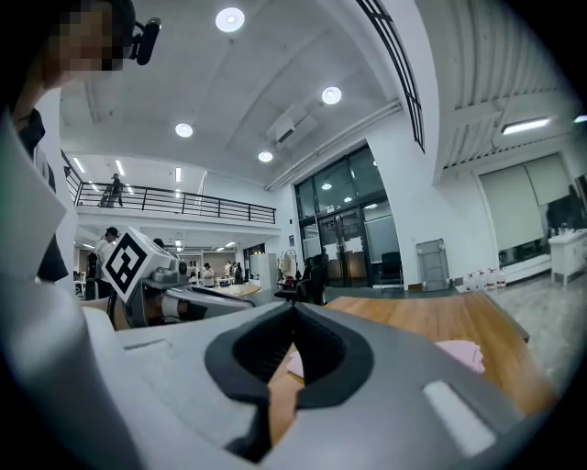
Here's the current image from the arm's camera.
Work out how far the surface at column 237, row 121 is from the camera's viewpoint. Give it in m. The camera is 3.752 m from the surface at column 237, row 121.
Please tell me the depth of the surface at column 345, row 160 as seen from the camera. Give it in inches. Looks like 176.8 in.
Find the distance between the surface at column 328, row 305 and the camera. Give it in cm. Depth: 92.8 cm.
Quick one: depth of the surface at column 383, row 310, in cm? It's about 65.4 cm away.
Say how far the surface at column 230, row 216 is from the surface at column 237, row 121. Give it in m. I get 3.439 m.
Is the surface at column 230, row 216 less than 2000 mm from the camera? No
